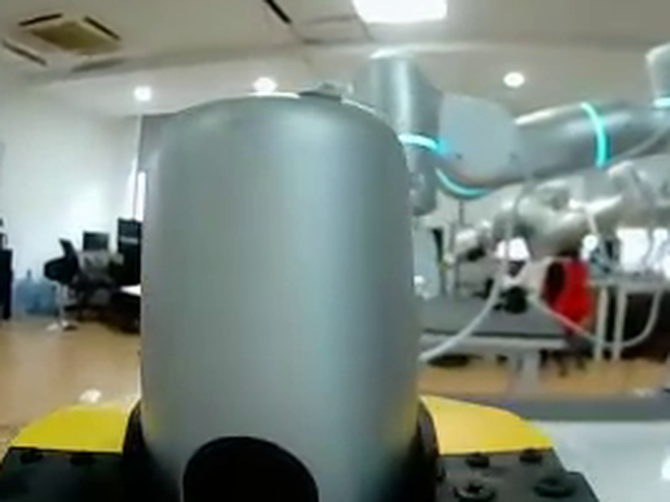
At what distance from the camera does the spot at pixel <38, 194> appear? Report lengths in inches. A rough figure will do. 192 in
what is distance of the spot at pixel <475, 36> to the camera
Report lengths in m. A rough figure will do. 3.74 m
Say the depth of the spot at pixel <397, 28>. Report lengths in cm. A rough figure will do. 371 cm
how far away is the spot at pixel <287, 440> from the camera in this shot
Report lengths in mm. 75 mm
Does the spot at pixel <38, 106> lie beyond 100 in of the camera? yep
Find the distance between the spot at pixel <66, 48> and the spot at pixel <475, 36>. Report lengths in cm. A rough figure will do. 352 cm
